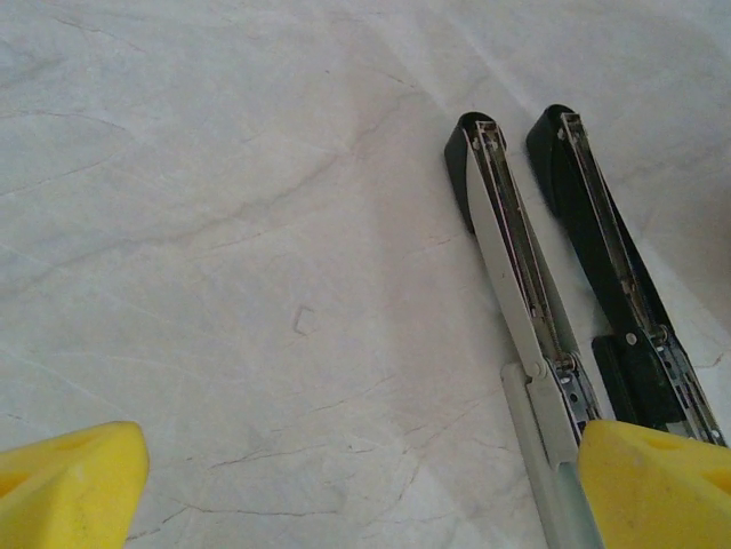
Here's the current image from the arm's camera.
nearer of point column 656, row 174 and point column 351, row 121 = point column 351, row 121
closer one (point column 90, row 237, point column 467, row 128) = point column 90, row 237
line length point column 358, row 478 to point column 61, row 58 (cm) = 26
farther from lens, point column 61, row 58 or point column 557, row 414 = point column 61, row 58
